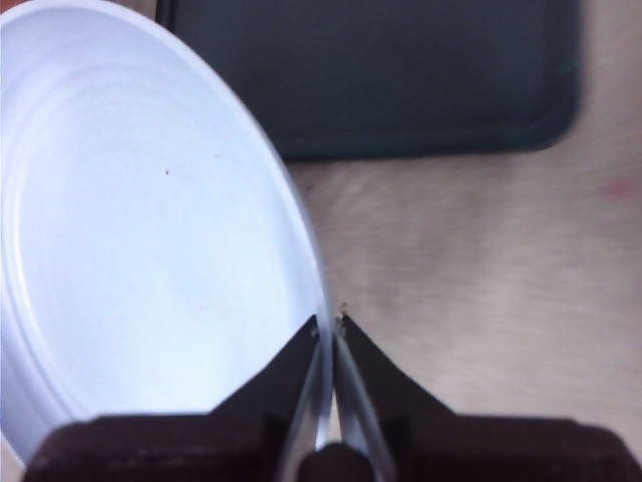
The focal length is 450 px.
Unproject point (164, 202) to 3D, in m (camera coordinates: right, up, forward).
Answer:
(-0.058, 0.013, 0.158)

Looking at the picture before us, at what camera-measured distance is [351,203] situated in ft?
0.863

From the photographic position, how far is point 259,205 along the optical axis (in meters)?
0.139

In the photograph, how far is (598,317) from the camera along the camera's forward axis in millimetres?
211

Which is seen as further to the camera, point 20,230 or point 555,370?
point 555,370

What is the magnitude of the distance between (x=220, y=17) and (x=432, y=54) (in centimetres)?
15.4

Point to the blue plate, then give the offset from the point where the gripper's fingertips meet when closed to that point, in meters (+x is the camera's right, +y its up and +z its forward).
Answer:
[151,232], offset (-0.064, 0.029, 0.031)

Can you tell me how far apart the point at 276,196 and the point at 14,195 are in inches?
4.87

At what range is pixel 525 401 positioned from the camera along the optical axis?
0.717 ft

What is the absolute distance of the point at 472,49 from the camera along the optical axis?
0.244m

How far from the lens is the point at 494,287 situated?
229 millimetres

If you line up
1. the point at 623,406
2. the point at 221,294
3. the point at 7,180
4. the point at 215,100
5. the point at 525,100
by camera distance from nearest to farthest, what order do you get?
the point at 215,100
the point at 221,294
the point at 7,180
the point at 623,406
the point at 525,100

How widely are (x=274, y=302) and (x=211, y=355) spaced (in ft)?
0.127

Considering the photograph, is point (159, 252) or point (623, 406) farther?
point (623, 406)

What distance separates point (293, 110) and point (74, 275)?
0.157 metres

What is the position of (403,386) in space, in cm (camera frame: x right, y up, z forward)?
(1.5, -2.9, 9.0)

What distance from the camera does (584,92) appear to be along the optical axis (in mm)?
221

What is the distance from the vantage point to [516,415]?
0.220m
